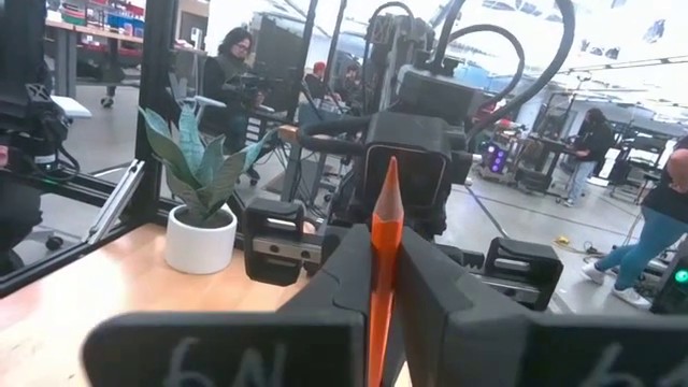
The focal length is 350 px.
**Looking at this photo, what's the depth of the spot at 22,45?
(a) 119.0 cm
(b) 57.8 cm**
b

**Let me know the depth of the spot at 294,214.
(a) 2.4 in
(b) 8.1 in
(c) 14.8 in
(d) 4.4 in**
b

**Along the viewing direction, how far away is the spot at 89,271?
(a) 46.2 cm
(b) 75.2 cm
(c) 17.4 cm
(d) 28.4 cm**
a

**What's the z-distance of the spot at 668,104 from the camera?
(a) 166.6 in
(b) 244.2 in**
a

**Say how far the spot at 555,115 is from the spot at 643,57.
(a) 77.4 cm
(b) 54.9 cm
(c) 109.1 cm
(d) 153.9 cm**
c

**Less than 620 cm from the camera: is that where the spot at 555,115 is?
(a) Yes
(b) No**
a

